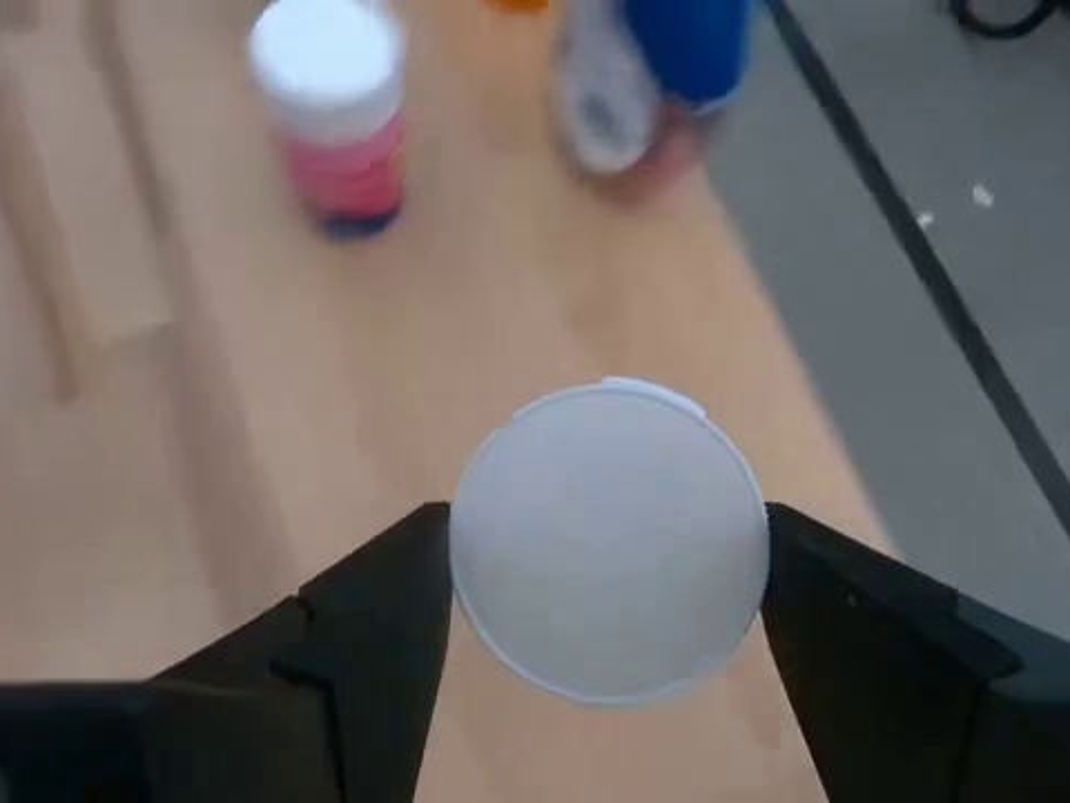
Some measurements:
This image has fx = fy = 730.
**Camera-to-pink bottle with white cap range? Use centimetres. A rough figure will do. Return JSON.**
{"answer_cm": 19}

